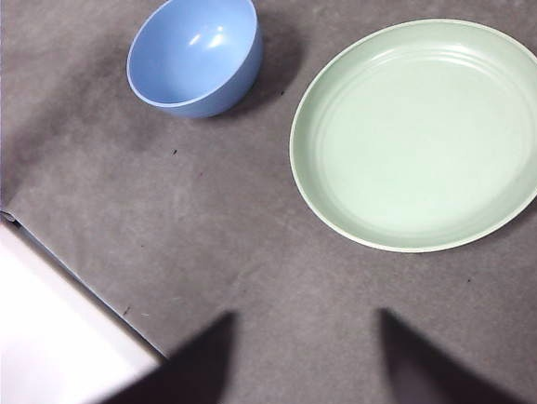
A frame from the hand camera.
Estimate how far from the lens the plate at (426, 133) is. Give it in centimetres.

34.2 cm

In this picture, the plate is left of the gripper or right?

right

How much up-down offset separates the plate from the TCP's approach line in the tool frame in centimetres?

up 1.6 cm

